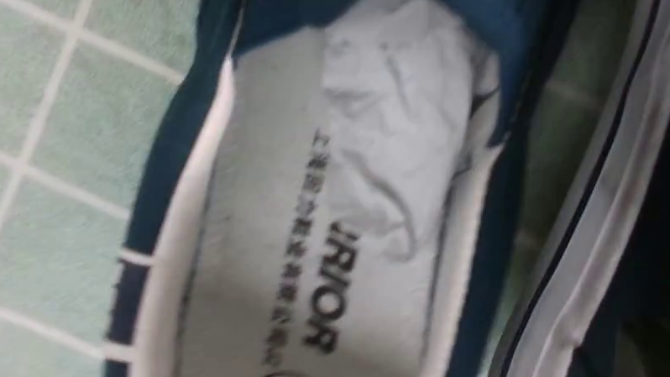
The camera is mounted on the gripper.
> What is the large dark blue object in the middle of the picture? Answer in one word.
Shoe
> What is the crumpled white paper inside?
The dark blue shoe
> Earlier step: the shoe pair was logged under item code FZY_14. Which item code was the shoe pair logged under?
FZY_14
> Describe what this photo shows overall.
This is a blurry close-up looking down into a dark blue shoe with a pale insole, with crumpled white paper stuffed inside. Dark printed lettering runs along the insole. The surface behind is light green with a grid of white lines, and part of another dark item with a white edge shows on the right.
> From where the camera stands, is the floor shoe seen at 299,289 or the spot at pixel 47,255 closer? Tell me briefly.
Pretty sure it's the floor shoe seen at 299,289.
